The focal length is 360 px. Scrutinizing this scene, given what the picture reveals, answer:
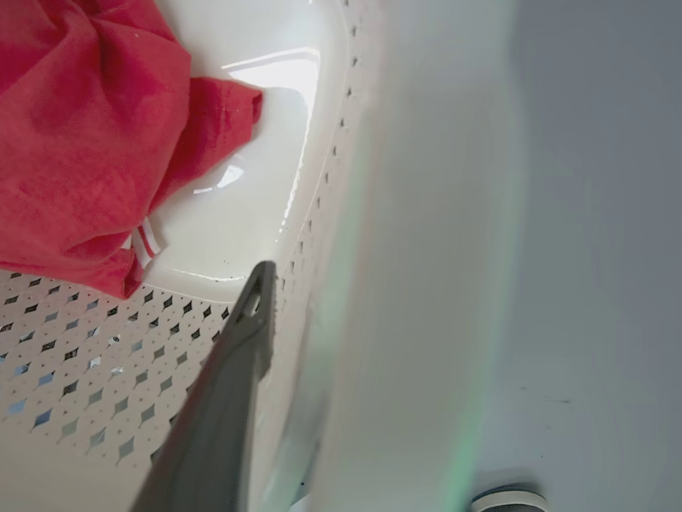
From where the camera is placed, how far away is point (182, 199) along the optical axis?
0.659 ft

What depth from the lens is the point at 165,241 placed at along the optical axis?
0.682 feet

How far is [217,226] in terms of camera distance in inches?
8.08

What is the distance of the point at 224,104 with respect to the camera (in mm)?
174

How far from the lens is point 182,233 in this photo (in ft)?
0.68
